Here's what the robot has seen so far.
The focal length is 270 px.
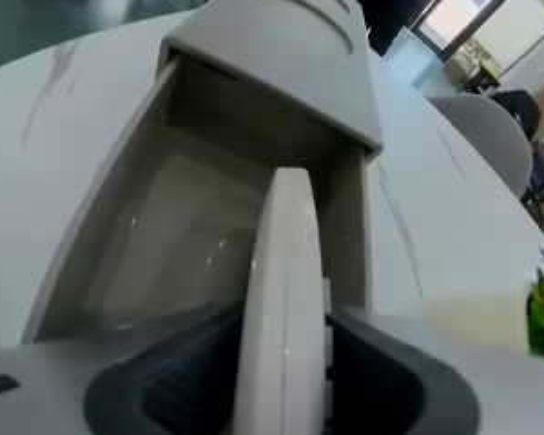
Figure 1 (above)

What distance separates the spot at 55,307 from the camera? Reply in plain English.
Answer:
It's 0.070 m away.
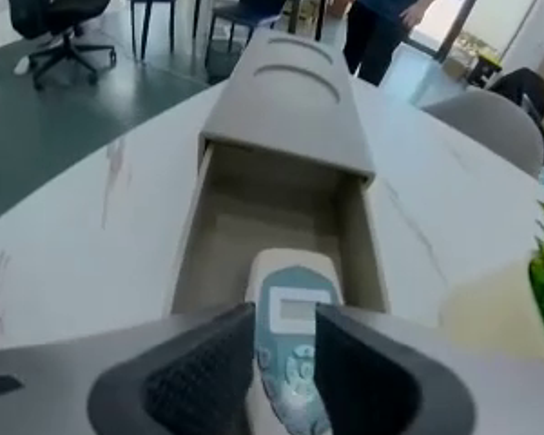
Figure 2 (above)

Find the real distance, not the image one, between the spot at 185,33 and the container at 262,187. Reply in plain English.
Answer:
2.534 m
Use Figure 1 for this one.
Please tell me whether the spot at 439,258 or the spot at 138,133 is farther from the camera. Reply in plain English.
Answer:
The more distant is the spot at 439,258.
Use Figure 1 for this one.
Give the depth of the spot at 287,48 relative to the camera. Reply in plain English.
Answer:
The depth is 0.134 m.
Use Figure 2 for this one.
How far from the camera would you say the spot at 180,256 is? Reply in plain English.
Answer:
Approximately 0.132 m.
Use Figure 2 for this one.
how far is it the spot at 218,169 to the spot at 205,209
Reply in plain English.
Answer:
They're about 0.031 m apart.
